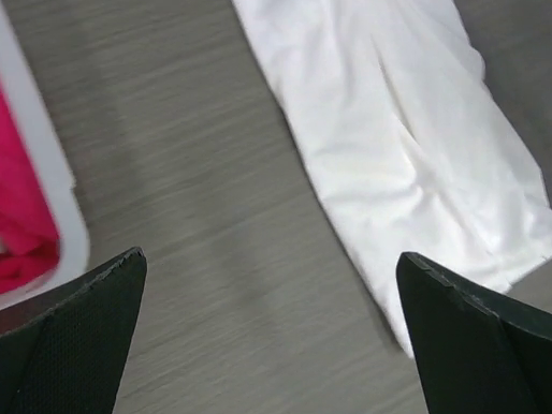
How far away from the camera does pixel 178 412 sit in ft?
1.105

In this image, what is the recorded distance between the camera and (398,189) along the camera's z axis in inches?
15.00

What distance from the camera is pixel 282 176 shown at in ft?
1.229

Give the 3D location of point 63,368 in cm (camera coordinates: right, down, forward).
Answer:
(-4.6, 3.5, 9.2)

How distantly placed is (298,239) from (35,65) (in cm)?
26.6

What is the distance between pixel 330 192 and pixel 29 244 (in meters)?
0.236

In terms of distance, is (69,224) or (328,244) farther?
(328,244)

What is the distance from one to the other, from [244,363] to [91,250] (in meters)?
0.155

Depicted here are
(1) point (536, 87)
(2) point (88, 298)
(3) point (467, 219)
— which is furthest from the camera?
(1) point (536, 87)

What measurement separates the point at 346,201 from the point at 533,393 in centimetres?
30.5

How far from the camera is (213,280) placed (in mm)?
354

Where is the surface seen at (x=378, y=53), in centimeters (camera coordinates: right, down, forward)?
(9.7, -14.6, 39.6)

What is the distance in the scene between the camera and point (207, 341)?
34.7cm

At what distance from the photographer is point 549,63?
1.425 feet

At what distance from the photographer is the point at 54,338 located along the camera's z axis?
0.289 ft

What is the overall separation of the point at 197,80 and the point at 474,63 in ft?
0.888

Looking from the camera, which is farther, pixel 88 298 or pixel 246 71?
pixel 246 71

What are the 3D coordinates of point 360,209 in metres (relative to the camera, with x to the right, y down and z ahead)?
(0.075, 0.002, 0.374)

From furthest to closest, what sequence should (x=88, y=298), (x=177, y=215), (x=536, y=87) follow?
(x=536, y=87), (x=177, y=215), (x=88, y=298)

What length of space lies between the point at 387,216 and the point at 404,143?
0.231ft

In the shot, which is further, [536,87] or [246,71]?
[536,87]

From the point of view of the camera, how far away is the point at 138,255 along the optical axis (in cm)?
14.2

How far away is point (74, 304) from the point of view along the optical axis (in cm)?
9.7
